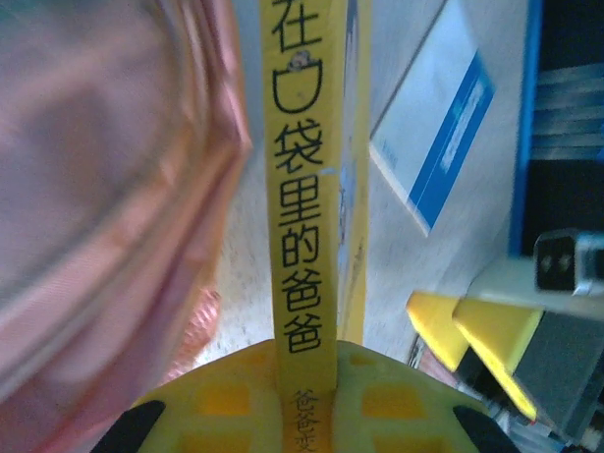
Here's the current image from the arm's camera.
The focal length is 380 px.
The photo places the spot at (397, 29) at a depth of 32.2 centimetres.
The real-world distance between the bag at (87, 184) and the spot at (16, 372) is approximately 9.1 centimetres.
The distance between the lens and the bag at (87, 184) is 18.1 centimetres.
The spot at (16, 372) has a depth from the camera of 17.1 centimetres.
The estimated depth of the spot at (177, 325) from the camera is 22.2 centimetres.
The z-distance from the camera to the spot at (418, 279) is 39.5 centimetres.
